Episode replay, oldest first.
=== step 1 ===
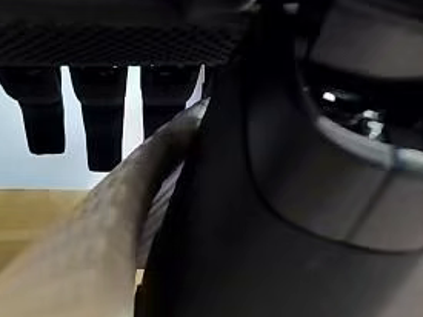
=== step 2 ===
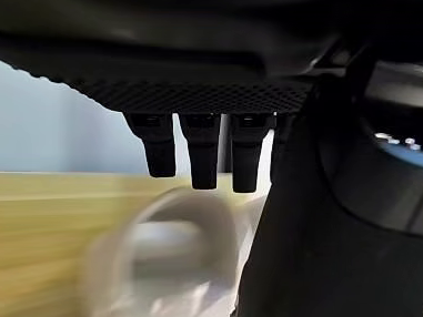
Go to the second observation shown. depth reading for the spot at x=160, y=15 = 5.5 cm
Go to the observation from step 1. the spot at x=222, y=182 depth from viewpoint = 6.6 cm
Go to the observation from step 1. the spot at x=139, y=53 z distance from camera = 7.7 cm
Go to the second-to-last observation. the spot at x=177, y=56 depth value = 7.7 cm
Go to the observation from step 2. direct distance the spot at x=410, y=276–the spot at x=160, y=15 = 6.4 cm
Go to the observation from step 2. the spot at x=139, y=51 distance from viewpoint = 6.1 cm
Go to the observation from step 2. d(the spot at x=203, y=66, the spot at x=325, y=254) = 4.2 cm
